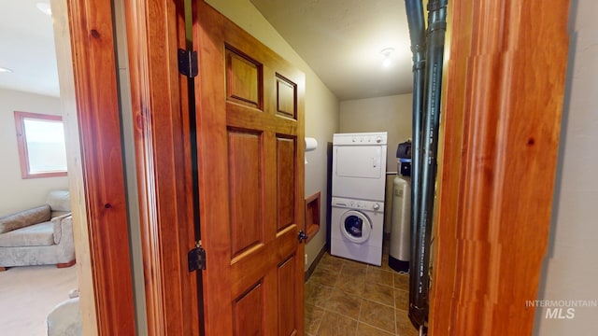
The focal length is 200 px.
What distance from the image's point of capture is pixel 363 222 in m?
2.77

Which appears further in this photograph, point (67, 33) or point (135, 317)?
point (135, 317)

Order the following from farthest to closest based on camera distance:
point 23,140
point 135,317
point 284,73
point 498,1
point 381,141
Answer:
1. point 23,140
2. point 381,141
3. point 284,73
4. point 135,317
5. point 498,1

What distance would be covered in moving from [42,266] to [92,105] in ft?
12.8

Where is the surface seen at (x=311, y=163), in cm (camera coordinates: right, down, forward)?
(15, -5, 244)

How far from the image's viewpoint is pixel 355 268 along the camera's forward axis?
2.69 meters

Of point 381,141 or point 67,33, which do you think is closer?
point 67,33

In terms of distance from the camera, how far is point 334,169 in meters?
2.88

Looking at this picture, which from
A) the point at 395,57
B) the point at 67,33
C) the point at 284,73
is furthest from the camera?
the point at 395,57

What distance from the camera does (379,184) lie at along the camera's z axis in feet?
8.64

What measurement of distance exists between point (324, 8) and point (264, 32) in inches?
17.5

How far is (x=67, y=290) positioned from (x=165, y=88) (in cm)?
318

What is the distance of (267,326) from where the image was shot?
46.1 inches

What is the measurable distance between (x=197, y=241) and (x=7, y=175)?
4641 millimetres

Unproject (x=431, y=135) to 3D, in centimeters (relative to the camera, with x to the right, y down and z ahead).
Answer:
(89, -22, 138)

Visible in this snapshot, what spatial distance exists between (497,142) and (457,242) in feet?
0.44

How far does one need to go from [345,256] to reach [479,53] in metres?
3.04

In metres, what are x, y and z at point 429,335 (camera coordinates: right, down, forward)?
(0.19, 0.25, 0.30)

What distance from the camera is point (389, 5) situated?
51.8 inches

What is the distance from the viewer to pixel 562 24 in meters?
0.21

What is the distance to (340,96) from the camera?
11.0 ft

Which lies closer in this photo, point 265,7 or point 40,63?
point 265,7

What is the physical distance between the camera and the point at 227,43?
2.94 feet
